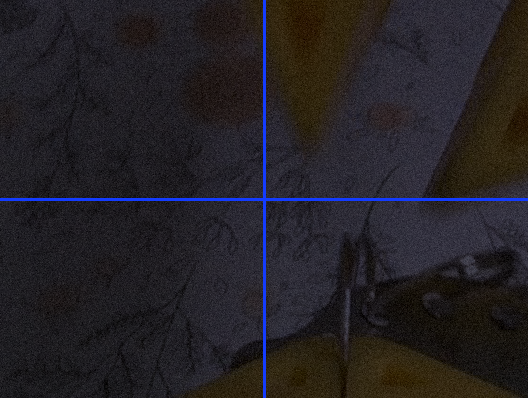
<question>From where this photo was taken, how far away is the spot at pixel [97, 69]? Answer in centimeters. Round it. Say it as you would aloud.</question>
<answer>Thirty-two centimetres.</answer>
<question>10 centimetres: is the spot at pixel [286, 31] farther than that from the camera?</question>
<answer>No.</answer>
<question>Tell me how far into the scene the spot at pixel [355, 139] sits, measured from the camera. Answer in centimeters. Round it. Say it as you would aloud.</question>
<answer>Twenty-nine centimetres.</answer>
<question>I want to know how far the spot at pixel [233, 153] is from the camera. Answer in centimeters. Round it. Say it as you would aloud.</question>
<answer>Twenty-nine centimetres.</answer>
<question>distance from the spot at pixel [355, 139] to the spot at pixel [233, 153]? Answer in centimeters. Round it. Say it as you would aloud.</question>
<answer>Five centimetres.</answer>
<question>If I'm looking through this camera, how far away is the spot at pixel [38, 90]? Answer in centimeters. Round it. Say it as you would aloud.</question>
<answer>Thirty-two centimetres.</answer>
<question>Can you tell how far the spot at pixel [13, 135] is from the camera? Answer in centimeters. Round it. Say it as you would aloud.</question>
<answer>Thirty centimetres.</answer>
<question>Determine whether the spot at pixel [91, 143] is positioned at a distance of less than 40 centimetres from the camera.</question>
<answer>Yes.</answer>
